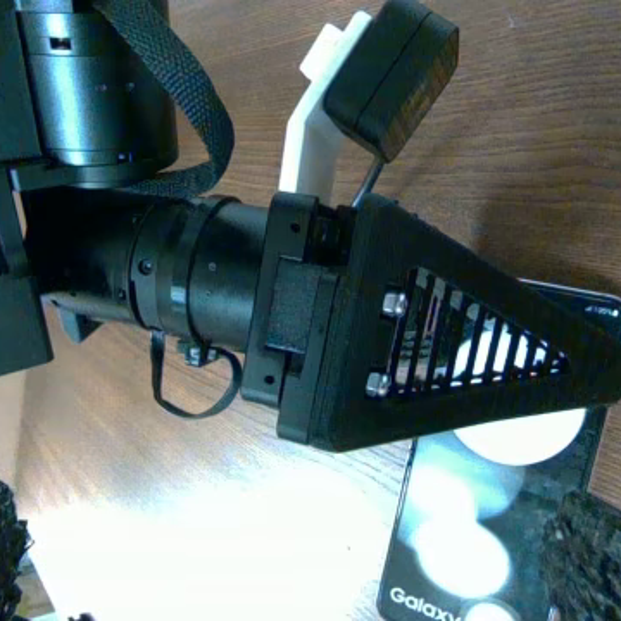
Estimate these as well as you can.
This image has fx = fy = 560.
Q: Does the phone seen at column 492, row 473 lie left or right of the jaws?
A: Right
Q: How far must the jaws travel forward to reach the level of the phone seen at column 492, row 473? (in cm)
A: 12.7 centimeters
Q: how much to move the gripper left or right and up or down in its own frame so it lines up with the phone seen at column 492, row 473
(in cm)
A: Right 9.0 centimeters / down 10.1 centimeters
